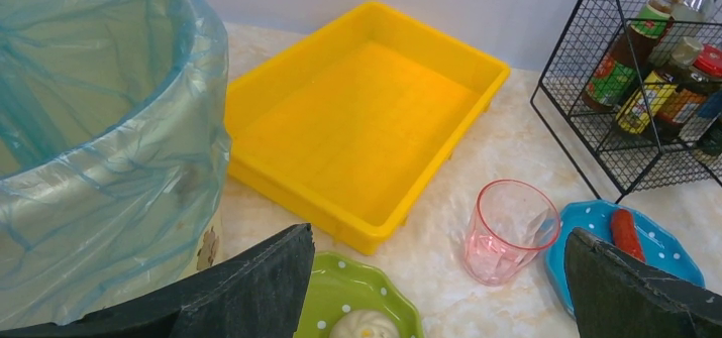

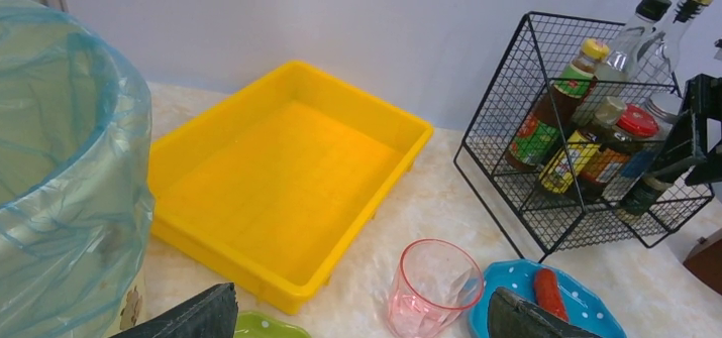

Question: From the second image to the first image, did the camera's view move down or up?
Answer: down

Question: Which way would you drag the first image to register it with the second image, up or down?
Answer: down

